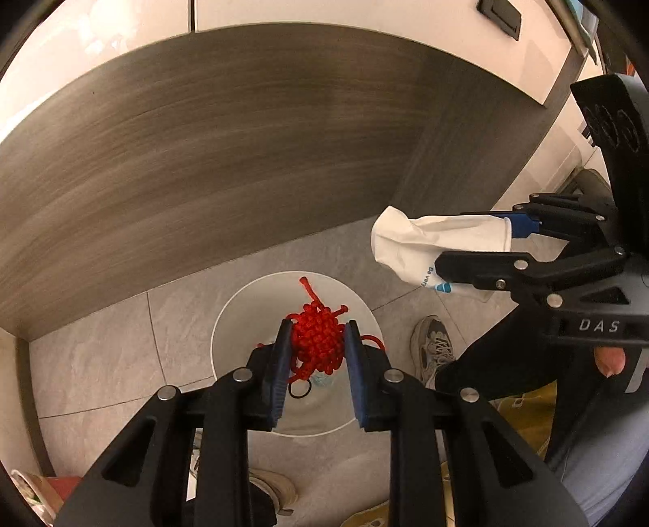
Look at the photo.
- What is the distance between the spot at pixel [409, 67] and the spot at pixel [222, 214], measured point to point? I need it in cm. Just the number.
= 49.7
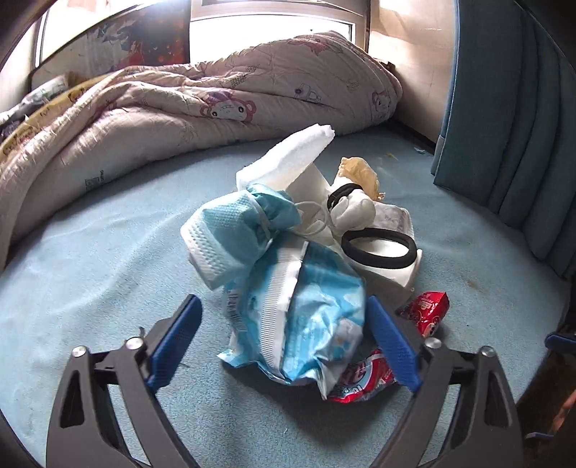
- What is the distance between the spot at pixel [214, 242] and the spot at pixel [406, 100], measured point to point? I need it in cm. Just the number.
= 65.5
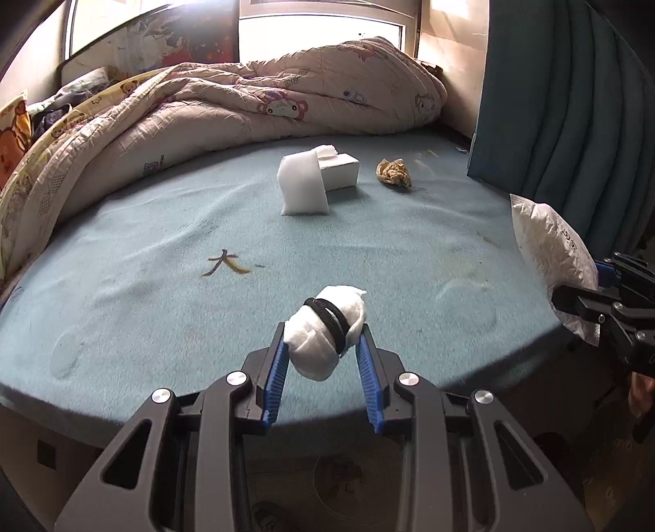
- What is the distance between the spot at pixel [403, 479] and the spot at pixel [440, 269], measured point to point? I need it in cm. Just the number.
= 20.1
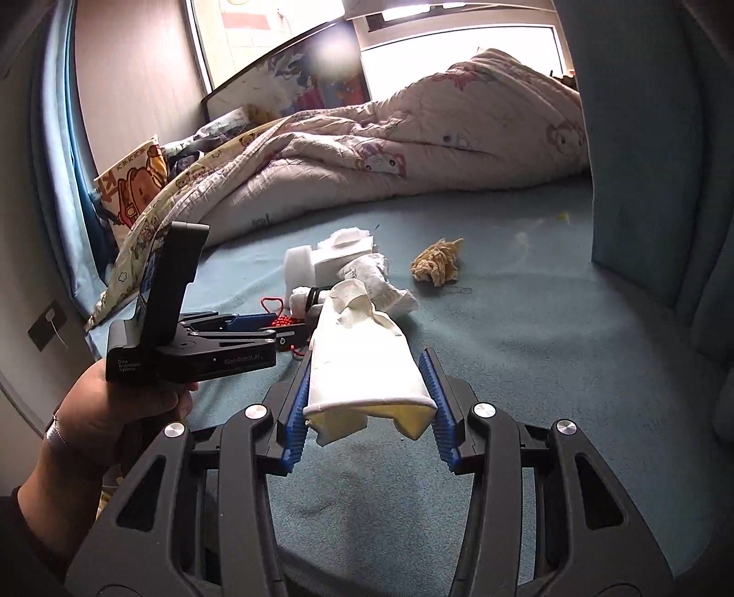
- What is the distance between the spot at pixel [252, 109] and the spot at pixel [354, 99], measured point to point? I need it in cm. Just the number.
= 43.2
